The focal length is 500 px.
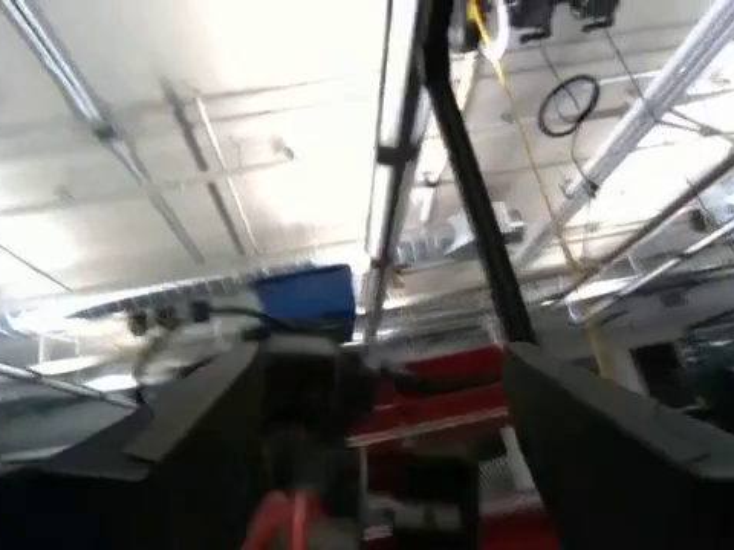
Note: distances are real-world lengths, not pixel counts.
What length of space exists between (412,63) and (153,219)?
2.541 m

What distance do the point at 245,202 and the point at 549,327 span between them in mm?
3882

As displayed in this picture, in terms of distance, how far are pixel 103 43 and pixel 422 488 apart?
2693mm

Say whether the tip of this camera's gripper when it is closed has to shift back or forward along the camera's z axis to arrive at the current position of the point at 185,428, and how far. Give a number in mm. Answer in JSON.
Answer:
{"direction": "back", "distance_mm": 44}

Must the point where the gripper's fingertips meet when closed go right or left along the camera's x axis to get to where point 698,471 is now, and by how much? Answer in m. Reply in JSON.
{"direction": "right", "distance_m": 0.033}

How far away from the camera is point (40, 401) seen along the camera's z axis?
5115mm

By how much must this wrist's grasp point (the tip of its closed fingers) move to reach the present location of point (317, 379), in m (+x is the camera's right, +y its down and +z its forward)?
(-0.033, 0.037, 0.157)

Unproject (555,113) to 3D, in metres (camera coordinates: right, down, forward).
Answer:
(0.962, -0.824, 2.566)

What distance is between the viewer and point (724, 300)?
559.6 cm

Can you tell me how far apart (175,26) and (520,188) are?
2795 millimetres

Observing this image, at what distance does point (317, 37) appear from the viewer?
250.7 centimetres

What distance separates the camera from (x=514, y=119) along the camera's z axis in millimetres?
3316

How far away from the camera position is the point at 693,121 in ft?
11.550

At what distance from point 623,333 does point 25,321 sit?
234.66 inches

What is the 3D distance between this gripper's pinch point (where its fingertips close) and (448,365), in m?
2.201

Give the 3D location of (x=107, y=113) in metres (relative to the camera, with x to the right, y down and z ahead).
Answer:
(-1.428, -0.888, 2.659)

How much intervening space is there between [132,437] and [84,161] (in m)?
3.396

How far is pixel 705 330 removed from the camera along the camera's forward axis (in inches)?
216.29

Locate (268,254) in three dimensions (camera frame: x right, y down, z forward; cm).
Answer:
(-84.8, -17.6, 421.2)

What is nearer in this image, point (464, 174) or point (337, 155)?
point (464, 174)

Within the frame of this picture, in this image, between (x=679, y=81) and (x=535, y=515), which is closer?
(x=535, y=515)

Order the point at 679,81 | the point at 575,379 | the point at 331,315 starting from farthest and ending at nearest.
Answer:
the point at 679,81
the point at 331,315
the point at 575,379

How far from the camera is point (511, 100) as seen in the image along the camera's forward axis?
10.237 feet

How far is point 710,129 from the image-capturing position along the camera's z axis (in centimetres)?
360.1

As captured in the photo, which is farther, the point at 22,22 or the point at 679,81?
the point at 679,81

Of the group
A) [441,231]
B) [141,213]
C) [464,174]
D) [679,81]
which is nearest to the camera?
[464,174]

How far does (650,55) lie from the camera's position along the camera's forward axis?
3051 mm
